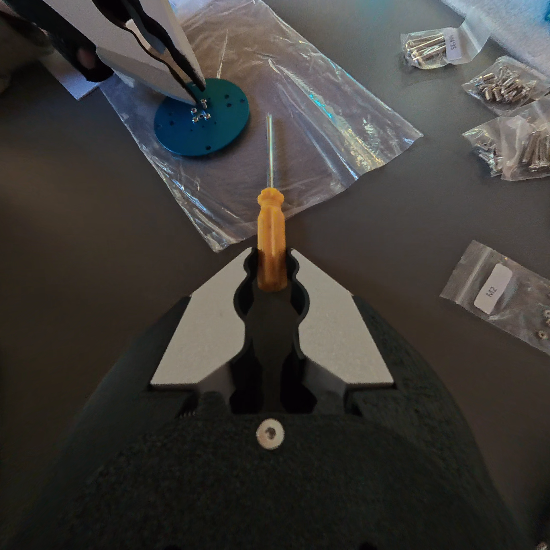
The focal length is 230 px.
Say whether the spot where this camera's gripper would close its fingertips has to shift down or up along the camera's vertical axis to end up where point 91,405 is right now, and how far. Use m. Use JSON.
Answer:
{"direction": "down", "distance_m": 0.048}

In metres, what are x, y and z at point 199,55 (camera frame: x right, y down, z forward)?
(-0.070, -0.205, 0.216)

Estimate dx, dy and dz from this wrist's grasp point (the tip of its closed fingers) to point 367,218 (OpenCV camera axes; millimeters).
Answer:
(63, -23, 3)

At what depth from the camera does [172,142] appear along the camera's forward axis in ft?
0.605

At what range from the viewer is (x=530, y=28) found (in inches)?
7.00

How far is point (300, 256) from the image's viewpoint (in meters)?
0.123

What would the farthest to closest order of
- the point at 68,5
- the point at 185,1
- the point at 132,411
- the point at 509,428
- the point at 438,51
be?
the point at 185,1
the point at 438,51
the point at 68,5
the point at 509,428
the point at 132,411

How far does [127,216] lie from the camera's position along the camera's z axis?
17.6 cm

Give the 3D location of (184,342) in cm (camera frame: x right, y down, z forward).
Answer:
(-3.0, 2.2, 7.5)

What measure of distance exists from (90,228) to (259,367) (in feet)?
0.543

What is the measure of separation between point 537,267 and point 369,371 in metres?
0.148

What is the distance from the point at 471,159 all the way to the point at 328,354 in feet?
0.590

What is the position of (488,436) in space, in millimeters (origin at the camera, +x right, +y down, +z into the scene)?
(108, 82, 117)

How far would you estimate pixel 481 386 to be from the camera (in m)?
0.123

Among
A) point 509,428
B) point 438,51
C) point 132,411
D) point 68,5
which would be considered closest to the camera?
point 132,411

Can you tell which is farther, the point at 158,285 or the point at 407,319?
the point at 158,285

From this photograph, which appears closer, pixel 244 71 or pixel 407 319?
pixel 407 319

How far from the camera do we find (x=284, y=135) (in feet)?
0.594

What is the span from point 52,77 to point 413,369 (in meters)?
0.380

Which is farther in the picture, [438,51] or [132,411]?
[438,51]

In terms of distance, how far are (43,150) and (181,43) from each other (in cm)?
15.3

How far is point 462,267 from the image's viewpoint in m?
0.140

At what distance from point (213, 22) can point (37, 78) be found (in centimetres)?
18.5

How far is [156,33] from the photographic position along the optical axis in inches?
6.57

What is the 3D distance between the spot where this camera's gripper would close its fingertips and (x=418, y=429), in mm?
116

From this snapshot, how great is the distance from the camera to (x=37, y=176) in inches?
7.72

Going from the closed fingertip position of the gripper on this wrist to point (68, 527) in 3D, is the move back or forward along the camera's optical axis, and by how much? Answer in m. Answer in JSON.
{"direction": "back", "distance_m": 0.114}
